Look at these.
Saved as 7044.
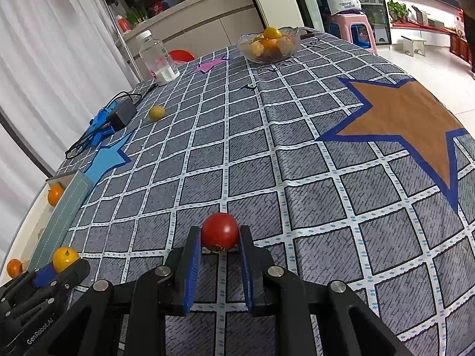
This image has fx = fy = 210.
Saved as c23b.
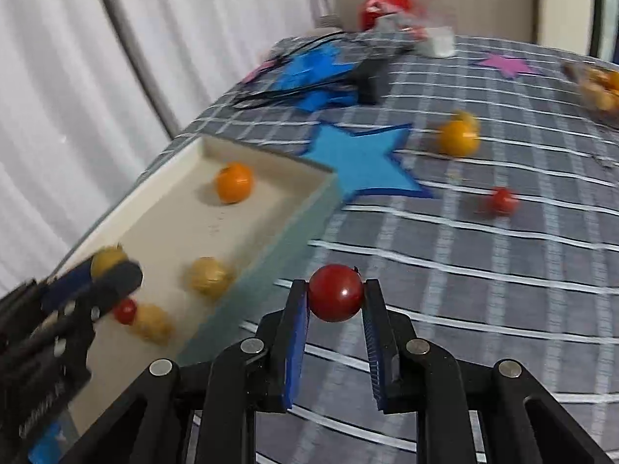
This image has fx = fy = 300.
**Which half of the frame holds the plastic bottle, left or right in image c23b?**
right

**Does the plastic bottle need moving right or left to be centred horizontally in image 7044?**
right

